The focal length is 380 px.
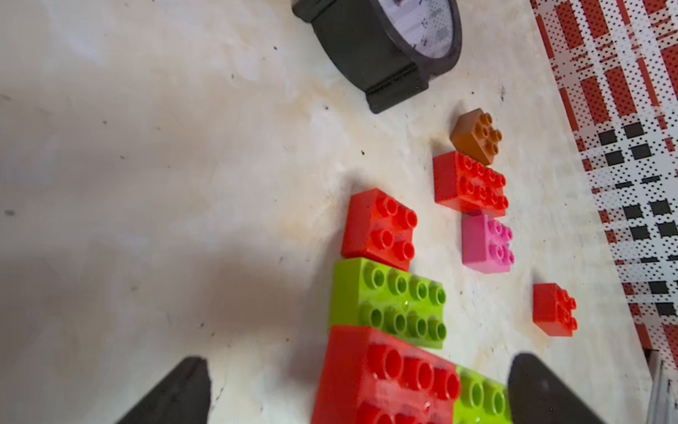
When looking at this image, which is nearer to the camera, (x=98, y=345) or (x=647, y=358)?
(x=98, y=345)

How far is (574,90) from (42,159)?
65.8 cm

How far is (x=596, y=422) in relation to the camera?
0.074m

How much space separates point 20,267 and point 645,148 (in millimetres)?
677

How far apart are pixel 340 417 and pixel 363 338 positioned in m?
0.021

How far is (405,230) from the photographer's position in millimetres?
203

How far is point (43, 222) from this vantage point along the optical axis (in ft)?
0.396

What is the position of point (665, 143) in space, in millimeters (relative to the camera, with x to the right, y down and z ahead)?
(456, -91, 506)

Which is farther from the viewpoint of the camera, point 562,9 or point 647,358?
point 647,358

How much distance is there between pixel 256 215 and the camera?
0.168 metres

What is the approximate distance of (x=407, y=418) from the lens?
126 millimetres

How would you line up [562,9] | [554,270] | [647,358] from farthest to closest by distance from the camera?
[647,358] > [562,9] > [554,270]

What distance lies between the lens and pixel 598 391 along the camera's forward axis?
1.286 feet

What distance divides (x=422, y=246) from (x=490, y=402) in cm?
10.0

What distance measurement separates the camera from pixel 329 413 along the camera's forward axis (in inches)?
4.84

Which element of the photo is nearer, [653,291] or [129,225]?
[129,225]

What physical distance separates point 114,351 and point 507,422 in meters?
0.149

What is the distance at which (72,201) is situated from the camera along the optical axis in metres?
0.126

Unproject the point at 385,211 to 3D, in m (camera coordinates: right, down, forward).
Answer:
(0.024, -0.001, 0.190)

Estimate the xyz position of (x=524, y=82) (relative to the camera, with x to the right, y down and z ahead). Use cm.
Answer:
(21.5, -14.1, 41.9)

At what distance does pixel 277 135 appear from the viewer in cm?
18.1

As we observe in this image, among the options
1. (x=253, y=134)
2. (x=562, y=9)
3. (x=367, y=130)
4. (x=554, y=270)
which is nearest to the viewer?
(x=253, y=134)

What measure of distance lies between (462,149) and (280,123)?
0.530 feet
